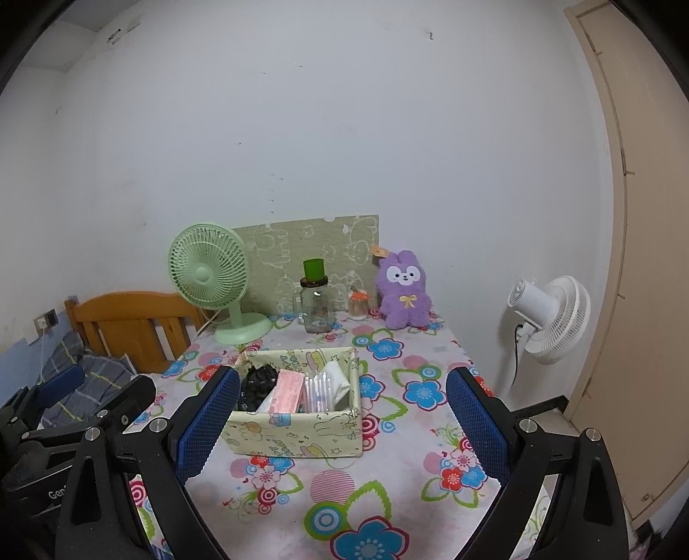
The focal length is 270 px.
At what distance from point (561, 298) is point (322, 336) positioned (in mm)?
720

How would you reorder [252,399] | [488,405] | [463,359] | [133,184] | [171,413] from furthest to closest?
[133,184] > [463,359] > [171,413] > [252,399] > [488,405]

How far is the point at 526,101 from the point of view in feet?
1.84

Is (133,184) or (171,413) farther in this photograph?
(133,184)

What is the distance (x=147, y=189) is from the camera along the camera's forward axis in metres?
0.68

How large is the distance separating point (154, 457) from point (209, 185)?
0.82 metres

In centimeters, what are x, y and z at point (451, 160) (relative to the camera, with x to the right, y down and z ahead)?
(32.0, -39.6, 66.2)

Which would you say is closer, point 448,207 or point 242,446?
point 242,446

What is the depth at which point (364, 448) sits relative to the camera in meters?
0.34

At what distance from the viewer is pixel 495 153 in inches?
25.35

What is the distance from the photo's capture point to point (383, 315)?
76.3 centimetres

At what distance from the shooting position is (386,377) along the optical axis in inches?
19.32

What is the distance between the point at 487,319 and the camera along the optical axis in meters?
0.83

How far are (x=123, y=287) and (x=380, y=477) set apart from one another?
1084 mm

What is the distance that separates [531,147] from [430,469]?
95.9 centimetres

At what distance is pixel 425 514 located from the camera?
0.728ft

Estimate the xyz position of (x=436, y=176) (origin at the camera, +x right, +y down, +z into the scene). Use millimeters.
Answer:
(273, -343, 681)
